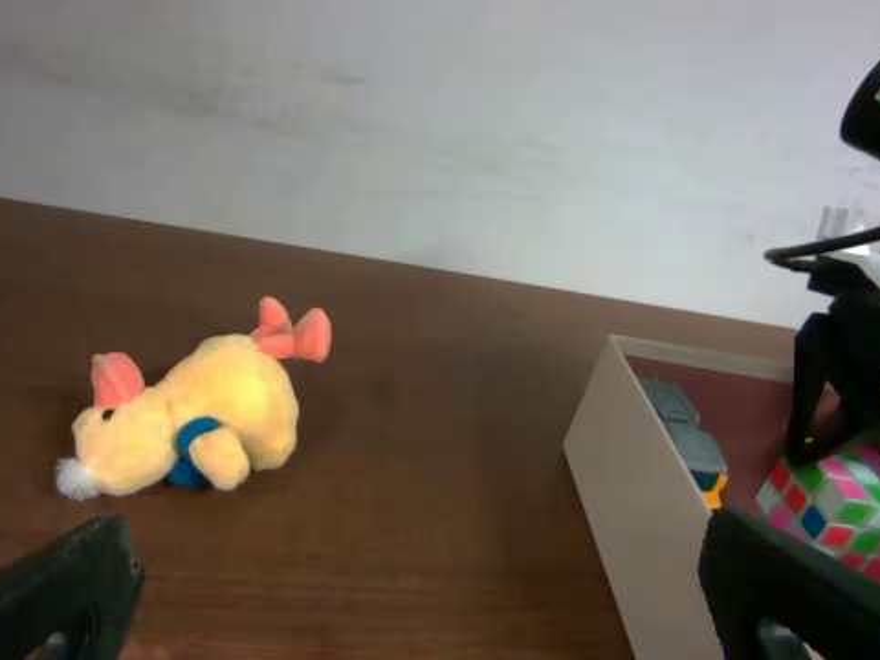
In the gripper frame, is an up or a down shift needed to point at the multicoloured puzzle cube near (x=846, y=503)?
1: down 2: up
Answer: 1
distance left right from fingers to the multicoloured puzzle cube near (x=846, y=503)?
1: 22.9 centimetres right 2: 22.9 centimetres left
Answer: 1
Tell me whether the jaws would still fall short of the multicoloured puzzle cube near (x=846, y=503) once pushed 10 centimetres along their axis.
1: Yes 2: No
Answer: 1
